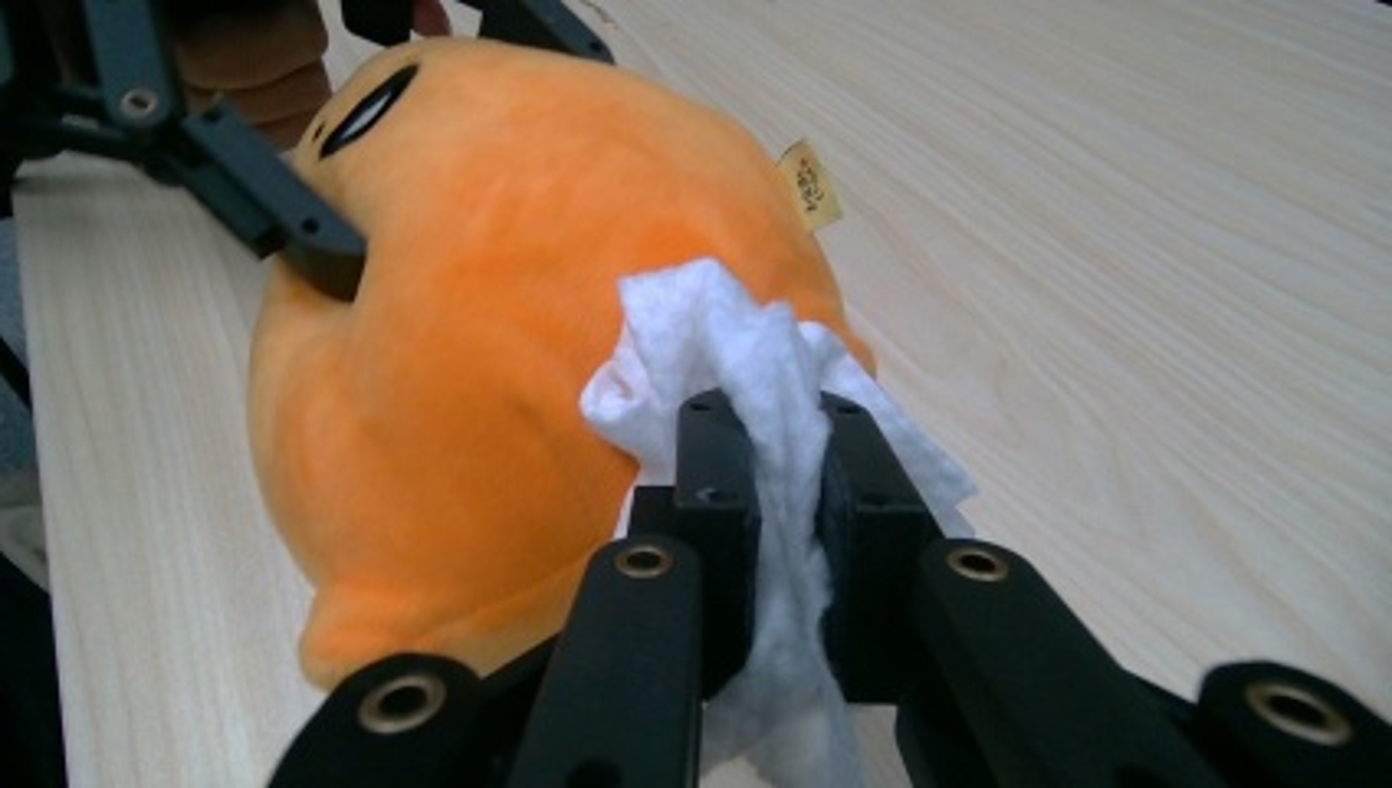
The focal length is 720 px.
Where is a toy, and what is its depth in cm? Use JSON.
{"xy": [530, 178], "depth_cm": 12.5}
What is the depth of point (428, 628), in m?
0.10
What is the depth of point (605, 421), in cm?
9.8
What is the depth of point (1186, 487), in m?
0.19
